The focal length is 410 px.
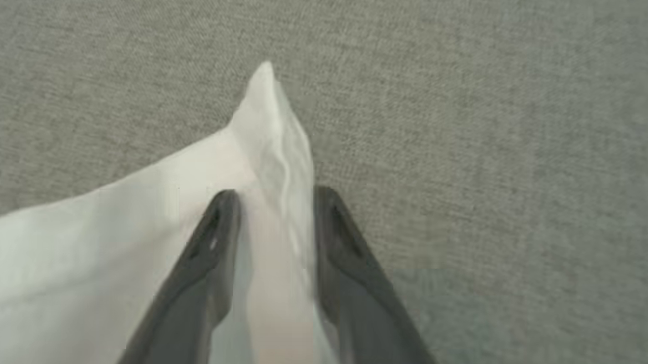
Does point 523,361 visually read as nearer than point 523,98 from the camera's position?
Yes

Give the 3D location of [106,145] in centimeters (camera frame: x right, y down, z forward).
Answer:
(-6.0, -1.0, 10.8)

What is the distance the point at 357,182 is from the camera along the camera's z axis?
0.11 meters

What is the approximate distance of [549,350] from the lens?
104mm

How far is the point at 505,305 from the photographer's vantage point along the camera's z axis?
0.11 meters

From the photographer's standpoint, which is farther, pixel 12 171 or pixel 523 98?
pixel 523 98

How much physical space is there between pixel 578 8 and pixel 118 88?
142mm

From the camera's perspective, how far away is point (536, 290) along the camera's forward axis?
0.11m

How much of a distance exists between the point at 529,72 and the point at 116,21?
12.5cm

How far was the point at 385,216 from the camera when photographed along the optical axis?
109mm

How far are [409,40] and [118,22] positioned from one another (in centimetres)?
9.0

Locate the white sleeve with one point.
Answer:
(59, 269)

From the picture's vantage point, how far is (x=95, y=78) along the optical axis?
0.11 metres

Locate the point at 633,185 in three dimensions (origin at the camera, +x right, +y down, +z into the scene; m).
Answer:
(0.079, 0.001, 0.118)

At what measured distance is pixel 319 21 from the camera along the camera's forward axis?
0.13 meters

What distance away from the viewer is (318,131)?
0.374 feet
